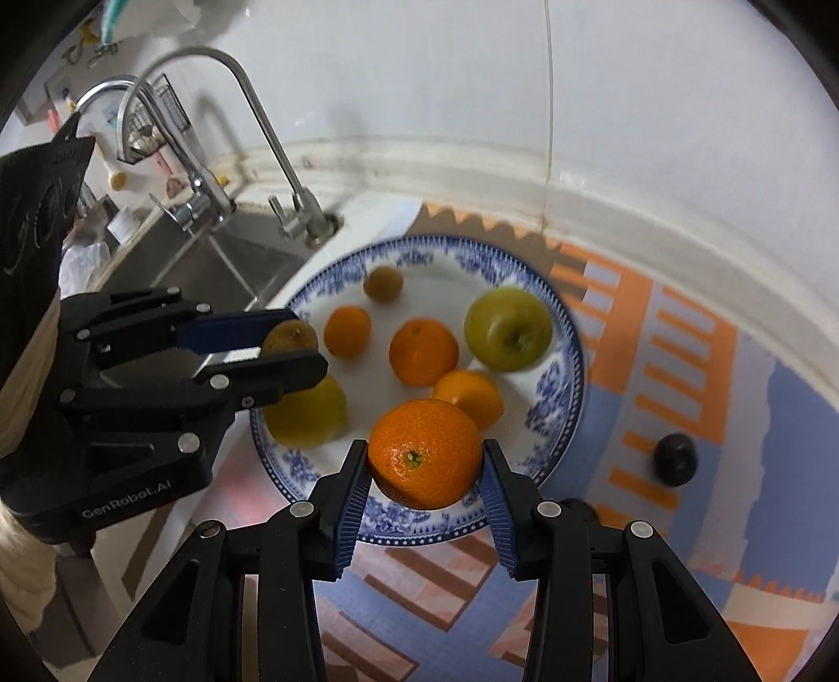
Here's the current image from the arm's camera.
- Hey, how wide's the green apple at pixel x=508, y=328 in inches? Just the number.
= 1.8
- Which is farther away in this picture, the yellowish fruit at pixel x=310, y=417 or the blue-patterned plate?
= blue-patterned plate
